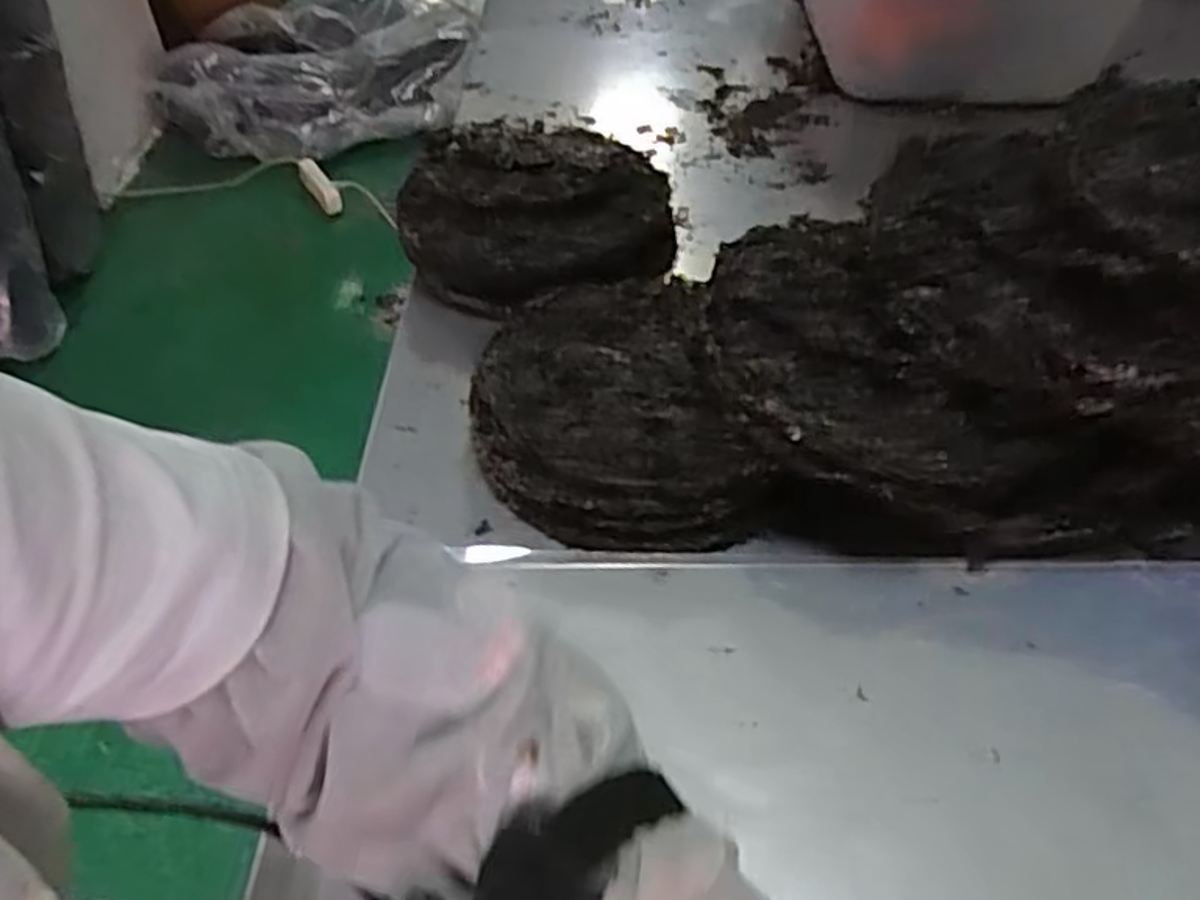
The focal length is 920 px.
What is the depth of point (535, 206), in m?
0.66
